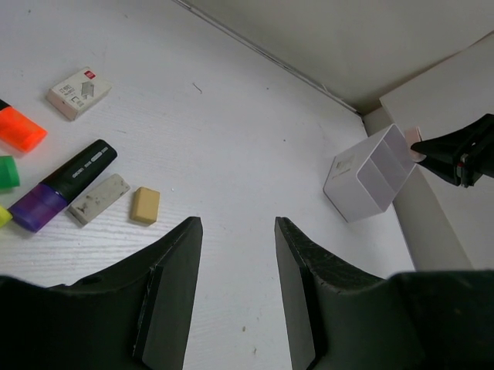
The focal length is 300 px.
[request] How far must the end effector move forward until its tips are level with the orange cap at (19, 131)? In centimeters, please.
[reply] Approximately 10.7 centimeters
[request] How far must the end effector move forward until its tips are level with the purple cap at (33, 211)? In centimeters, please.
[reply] Approximately 4.7 centimeters
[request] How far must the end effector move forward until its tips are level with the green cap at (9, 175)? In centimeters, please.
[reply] Approximately 6.8 centimeters
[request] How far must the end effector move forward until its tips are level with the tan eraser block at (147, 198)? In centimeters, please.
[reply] Approximately 10.0 centimeters
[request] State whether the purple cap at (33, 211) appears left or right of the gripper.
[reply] Left
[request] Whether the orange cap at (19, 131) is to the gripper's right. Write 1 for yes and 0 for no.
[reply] 0
